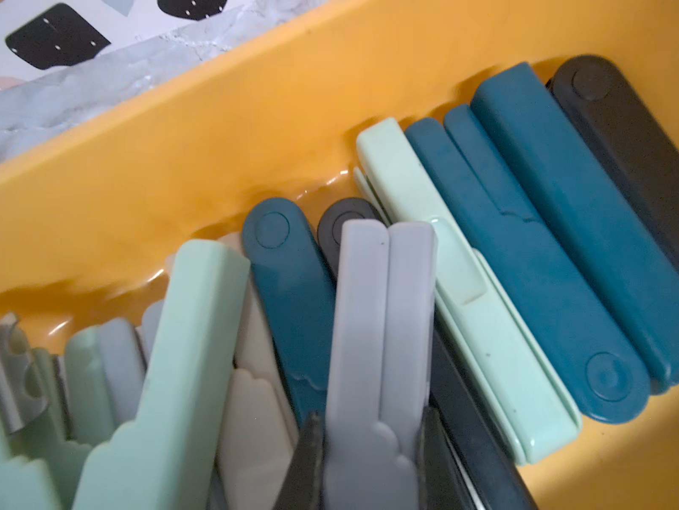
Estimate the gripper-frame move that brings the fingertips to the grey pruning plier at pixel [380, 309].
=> Right 8 mm, up 38 mm and forward 8 mm
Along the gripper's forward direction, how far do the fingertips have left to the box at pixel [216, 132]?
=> About 59 mm
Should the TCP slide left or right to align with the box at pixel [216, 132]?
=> Left
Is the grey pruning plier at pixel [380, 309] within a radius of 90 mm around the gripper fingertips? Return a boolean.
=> True
